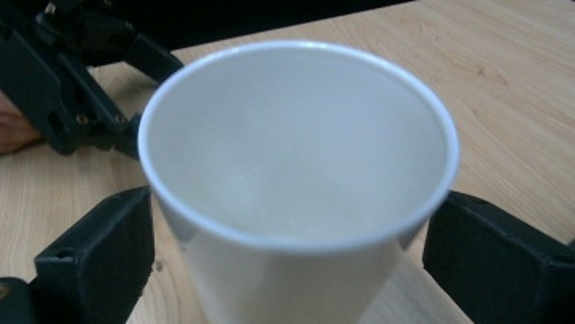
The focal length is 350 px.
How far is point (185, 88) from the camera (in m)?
0.10
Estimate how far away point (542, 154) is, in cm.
21.8
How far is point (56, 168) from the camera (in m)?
0.22
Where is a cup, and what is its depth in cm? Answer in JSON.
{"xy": [298, 146], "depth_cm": 12.4}
